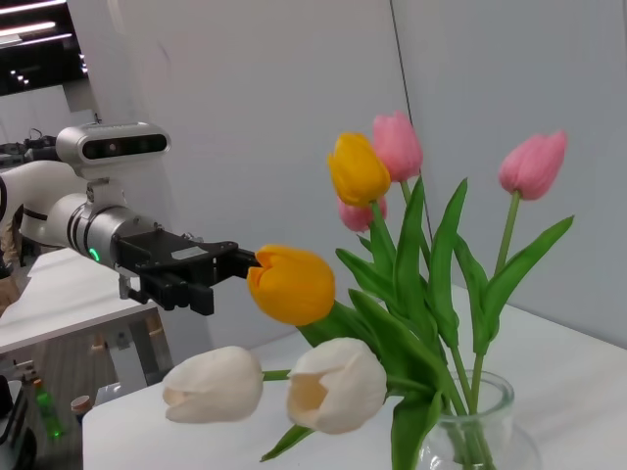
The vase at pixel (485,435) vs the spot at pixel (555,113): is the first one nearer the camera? yep
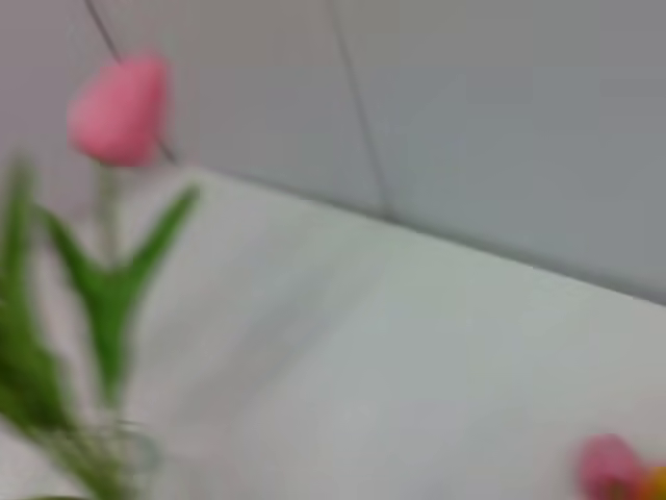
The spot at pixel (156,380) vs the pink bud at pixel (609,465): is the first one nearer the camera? nope
